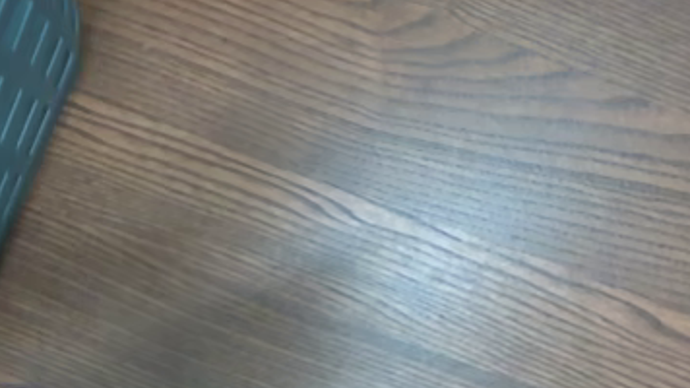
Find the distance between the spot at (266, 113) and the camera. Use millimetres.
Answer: roughly 374 millimetres
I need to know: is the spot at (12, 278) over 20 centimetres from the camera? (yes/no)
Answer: yes
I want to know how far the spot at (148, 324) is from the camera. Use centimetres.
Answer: roughly 36 centimetres
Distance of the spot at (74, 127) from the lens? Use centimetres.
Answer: roughly 36 centimetres
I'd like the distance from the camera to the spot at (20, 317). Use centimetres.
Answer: roughly 35 centimetres
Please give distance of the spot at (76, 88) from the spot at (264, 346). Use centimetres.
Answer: roughly 18 centimetres
